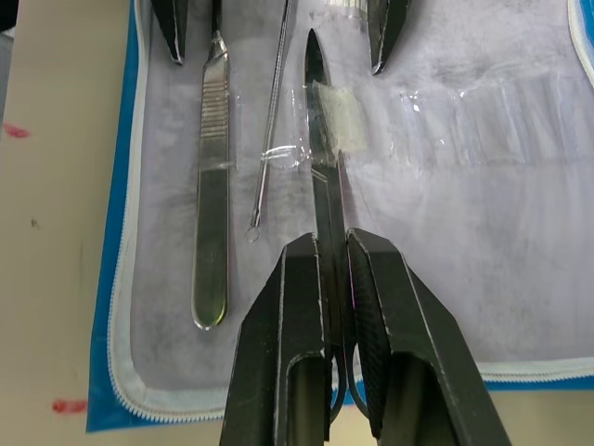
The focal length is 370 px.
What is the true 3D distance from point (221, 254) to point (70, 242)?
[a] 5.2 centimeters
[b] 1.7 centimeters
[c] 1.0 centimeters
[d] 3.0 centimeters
a
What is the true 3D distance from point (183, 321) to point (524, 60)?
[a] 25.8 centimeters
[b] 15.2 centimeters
b
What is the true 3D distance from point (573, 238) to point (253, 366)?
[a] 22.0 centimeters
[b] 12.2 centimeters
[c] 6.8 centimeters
b
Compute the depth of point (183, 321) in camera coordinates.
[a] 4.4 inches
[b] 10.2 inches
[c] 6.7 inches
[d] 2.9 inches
a
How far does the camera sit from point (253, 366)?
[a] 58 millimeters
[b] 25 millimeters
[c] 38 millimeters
a
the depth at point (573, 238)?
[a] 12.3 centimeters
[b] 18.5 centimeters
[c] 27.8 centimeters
a
